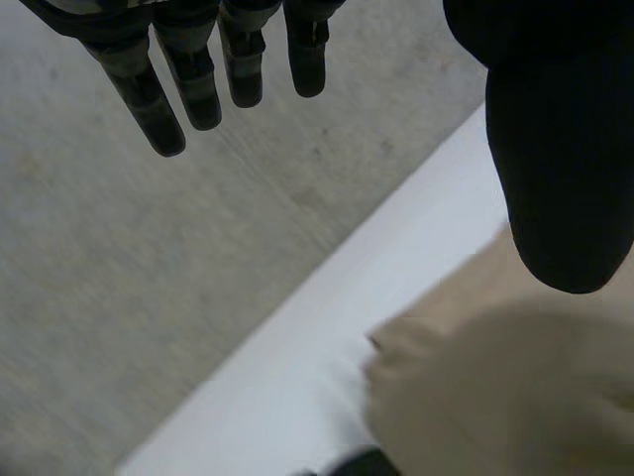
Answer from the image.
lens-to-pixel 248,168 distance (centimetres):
64.6
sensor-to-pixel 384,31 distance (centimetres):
71.8
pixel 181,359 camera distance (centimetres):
61.7
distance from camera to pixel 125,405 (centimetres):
59.2
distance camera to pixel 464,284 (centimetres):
33.1
